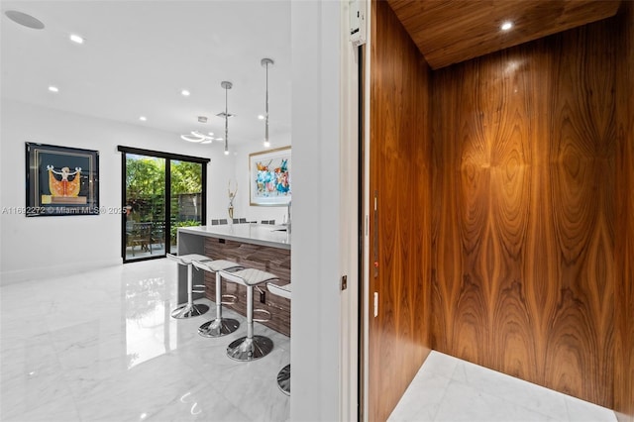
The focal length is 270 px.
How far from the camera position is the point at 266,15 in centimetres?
230

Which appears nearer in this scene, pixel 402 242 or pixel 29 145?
pixel 402 242

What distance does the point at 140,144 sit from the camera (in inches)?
217

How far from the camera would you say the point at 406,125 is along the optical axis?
1.66m

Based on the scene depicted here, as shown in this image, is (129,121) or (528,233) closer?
(528,233)

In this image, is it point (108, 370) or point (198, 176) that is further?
point (198, 176)

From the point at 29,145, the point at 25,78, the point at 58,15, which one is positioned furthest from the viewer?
the point at 29,145

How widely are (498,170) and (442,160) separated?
385 mm

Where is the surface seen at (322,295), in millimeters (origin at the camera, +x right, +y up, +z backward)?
(19, -297, -954)

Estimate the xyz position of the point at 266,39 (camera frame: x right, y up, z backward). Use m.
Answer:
(-0.48, 1.66, -2.62)

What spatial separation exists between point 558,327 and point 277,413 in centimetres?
185

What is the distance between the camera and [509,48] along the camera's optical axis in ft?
6.10

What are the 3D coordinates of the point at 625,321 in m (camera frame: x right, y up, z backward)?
(1.63, -0.58, -1.44)

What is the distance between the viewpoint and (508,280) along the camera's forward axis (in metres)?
1.91

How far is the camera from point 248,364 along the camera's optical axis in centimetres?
209

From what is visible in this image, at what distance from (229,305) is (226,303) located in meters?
0.04

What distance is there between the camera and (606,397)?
5.39ft

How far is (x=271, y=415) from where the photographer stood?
1594 millimetres

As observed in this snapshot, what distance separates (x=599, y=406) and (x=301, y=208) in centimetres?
225

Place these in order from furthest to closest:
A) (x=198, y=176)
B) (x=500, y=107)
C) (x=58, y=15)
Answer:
(x=198, y=176) > (x=58, y=15) > (x=500, y=107)

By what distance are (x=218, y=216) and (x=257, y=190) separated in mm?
1294

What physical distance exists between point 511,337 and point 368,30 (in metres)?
2.14

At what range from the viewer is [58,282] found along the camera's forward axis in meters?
4.13
